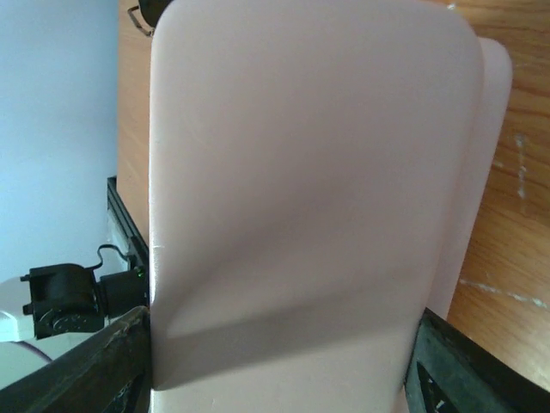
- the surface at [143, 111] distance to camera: 47 cm
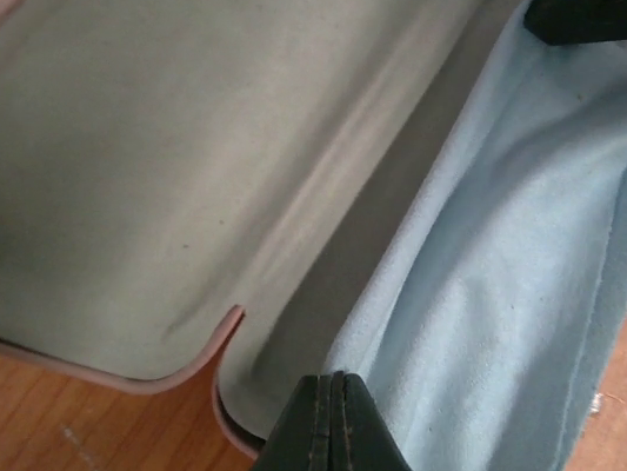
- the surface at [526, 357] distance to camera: 11 cm
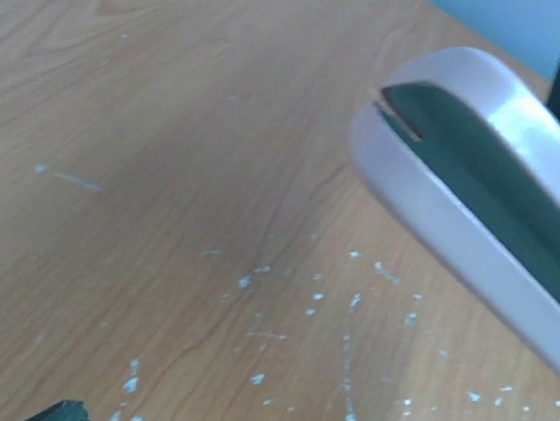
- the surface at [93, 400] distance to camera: 23 cm
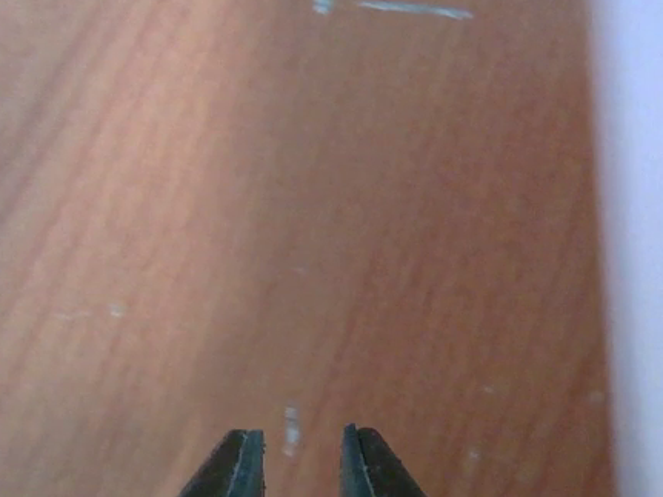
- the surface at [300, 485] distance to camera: 12 cm
